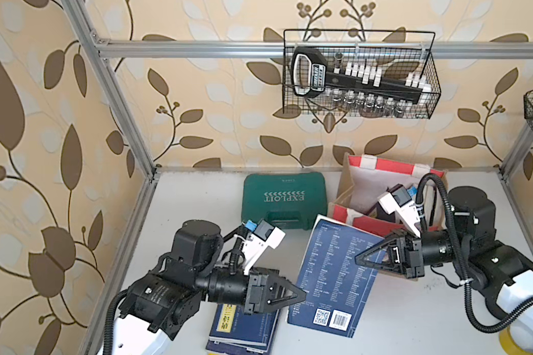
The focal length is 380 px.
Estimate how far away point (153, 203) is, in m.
1.15
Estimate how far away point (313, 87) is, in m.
0.90
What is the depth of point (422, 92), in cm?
83.8
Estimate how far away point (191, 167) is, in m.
1.25
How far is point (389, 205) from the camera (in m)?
0.61
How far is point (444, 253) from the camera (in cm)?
60.8
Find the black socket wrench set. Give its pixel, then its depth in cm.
(317, 75), 86.7 cm
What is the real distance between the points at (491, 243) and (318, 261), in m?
0.27
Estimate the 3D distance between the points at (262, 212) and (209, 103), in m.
0.35
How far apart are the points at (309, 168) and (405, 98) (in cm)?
46.6
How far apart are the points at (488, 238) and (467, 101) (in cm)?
61.5
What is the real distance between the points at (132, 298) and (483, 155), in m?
1.11
